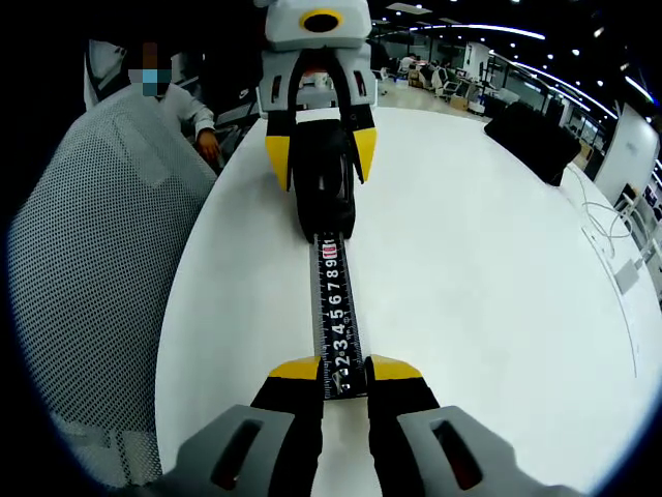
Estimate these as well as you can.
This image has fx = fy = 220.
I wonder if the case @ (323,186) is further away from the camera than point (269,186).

no

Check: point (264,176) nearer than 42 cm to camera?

yes

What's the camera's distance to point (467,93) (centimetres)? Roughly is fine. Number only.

302

